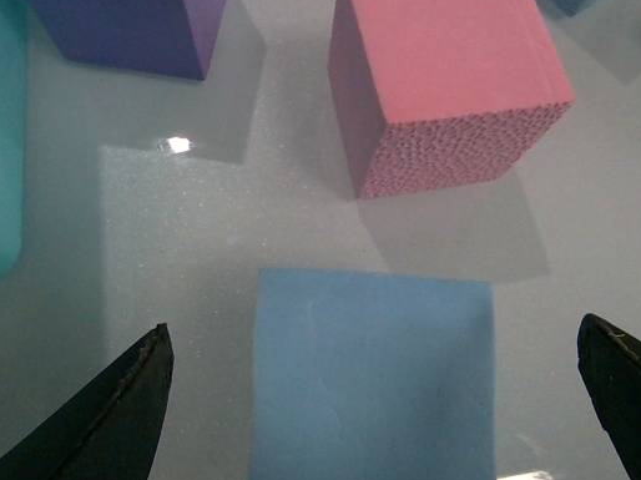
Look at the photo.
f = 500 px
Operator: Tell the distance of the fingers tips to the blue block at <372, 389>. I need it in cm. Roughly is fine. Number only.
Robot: 2
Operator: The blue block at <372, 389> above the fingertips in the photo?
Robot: no
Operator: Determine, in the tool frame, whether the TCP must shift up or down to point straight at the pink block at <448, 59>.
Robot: up
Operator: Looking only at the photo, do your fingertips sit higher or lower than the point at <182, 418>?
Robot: higher
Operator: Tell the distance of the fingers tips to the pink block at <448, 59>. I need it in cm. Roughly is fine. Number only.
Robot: 8
